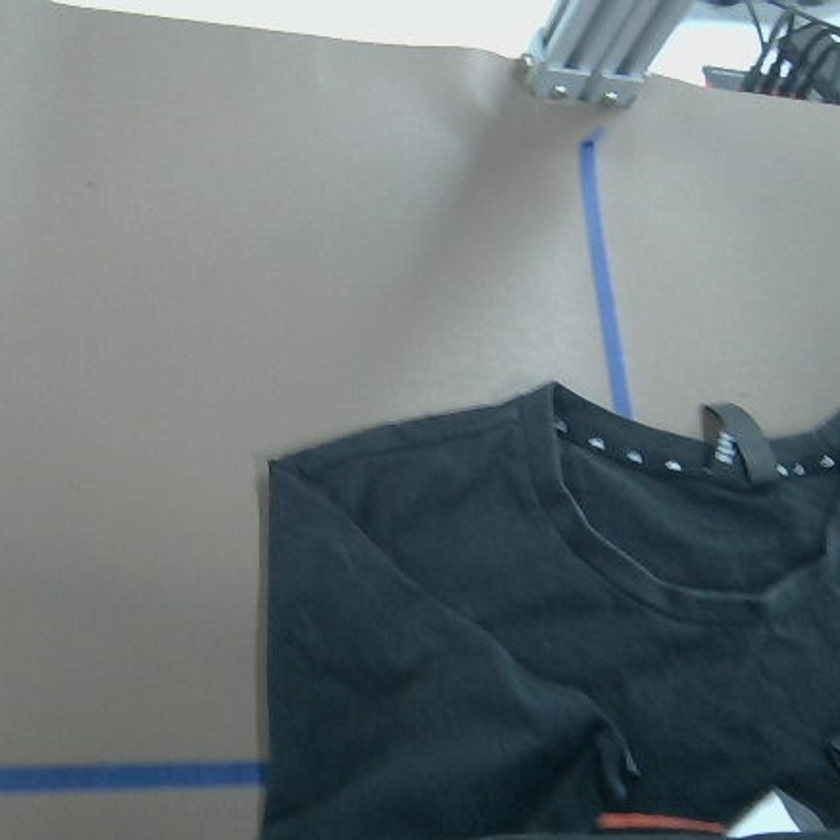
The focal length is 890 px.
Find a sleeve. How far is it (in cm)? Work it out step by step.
Location: (416, 741)
Edge pixels: (267, 692), (592, 703)
Size in pixels = sqrt((592 - 267)^2 + (703 - 692)^2) = 325 px
Physical size ≈ 14.6 cm
Depth = focal length * physical size / size in pixels = 890 * 14.6 / 325 = 40.0 cm
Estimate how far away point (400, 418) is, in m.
0.444
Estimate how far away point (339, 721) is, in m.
0.382
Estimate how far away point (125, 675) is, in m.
0.377
